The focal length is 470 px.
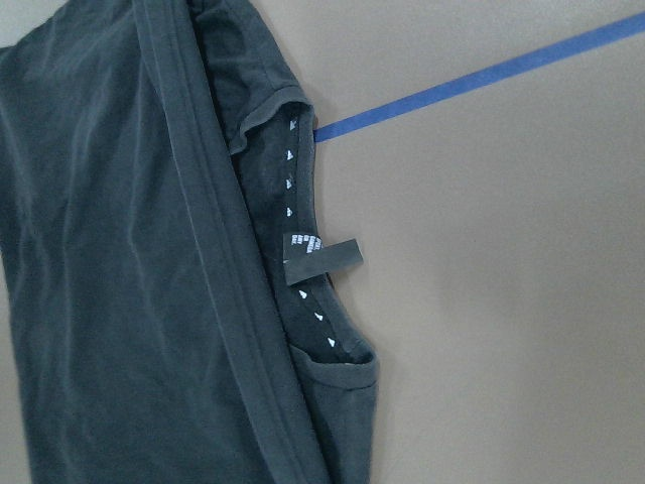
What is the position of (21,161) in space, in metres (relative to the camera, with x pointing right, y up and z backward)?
(-0.304, 0.079, -0.468)

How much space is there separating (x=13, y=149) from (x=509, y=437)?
0.51 m

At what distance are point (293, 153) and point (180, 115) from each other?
9.2cm

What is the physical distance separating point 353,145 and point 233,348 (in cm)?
15.8

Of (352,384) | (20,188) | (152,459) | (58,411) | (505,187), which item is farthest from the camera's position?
(20,188)

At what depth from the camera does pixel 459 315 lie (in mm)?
279

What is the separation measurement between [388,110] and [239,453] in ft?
0.87

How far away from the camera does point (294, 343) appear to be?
1.071 feet

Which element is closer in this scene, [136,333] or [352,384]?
[352,384]

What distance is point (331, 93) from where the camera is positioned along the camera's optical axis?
31.6 centimetres

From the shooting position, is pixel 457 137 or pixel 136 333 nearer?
pixel 457 137

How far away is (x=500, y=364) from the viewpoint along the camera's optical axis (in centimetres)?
26.8

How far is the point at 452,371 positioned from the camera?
11.03 inches

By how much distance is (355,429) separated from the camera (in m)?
0.30

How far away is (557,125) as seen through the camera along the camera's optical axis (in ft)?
0.84

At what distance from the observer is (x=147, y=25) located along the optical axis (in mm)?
375

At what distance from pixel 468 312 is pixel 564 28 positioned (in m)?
0.17

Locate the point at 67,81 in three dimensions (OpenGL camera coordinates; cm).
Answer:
(-24.2, 15.1, -43.9)

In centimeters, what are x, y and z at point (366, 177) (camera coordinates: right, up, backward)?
(2.8, 4.1, -30.5)

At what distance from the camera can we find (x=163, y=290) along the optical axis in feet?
1.25

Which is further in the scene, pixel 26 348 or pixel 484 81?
pixel 26 348

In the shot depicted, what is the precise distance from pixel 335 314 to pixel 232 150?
0.473 feet

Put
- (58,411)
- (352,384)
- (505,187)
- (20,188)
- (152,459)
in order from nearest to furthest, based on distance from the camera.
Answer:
1. (505,187)
2. (352,384)
3. (152,459)
4. (58,411)
5. (20,188)
